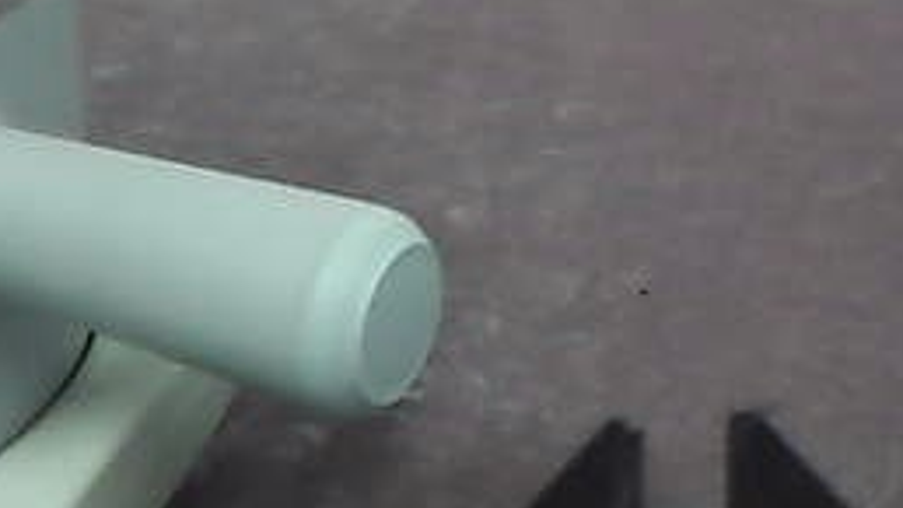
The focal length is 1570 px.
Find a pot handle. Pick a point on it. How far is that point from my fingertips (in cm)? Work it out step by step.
Where the fingertips would meet: pixel (691, 472), depth ≈ 12.3 cm
Pot handle: pixel (295, 292), depth ≈ 22.6 cm
Ahead = object depth - fingertip depth = 22.6 - 12.3 = 10.3 cm
Right of the fingertips ≈ -5.6 cm
Down from the fingertips ≈ -0.1 cm
Total distance = sqrt(ahead^2 + right^2 + down^2) = sqrt(10.3^2 + (-5.6)^2 + (-0.1)^2) = 11.7 cm
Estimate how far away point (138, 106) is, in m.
0.551
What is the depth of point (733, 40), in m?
0.638
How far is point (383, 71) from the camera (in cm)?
59.2
